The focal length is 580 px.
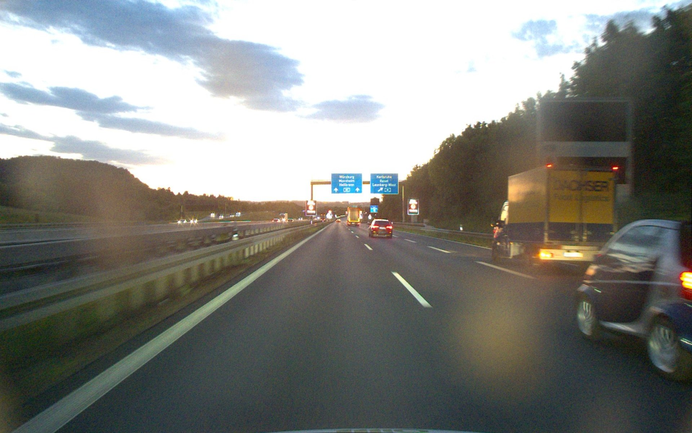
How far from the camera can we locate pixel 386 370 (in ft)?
18.9

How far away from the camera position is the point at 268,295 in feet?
36.4

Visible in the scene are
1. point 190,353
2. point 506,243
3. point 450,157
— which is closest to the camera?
point 190,353

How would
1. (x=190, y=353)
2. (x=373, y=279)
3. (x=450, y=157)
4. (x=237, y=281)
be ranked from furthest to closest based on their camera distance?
(x=450, y=157) → (x=373, y=279) → (x=237, y=281) → (x=190, y=353)

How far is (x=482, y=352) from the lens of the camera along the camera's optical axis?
6.55 metres

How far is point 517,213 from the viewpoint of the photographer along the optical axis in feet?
62.5

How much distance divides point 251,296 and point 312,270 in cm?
547

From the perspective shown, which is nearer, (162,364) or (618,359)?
(162,364)

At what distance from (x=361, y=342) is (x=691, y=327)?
351 cm

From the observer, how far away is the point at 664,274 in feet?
20.3

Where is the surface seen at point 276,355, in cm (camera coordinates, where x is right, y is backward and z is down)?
(-81, -632, 147)

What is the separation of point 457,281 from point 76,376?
10046 mm

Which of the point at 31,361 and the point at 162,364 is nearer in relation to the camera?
the point at 162,364

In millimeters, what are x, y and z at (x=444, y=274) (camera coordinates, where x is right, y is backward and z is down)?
(2546, -15967, 1602)

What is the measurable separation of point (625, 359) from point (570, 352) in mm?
560

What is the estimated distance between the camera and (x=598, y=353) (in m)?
6.68

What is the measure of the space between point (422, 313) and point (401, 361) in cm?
319

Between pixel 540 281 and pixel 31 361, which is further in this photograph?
pixel 540 281

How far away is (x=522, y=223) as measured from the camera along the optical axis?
1850cm

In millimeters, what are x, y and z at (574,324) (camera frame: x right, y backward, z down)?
(3257, -8510, 1549)

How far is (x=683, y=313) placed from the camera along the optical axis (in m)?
5.60

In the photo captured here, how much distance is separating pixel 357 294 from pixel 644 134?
1184 inches

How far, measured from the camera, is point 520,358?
6387 mm
